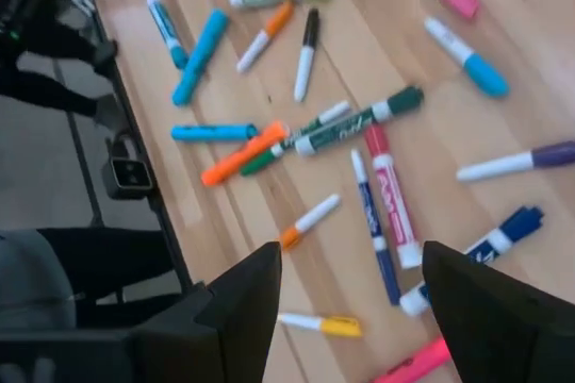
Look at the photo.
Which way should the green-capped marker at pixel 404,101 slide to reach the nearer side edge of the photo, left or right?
Right.
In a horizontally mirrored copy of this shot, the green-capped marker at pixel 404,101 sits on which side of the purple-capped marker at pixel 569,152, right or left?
Right.
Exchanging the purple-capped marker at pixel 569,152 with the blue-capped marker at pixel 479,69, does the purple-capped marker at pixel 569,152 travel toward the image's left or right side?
Left.
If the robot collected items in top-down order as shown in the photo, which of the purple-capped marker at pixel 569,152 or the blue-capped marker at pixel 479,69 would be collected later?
The purple-capped marker.
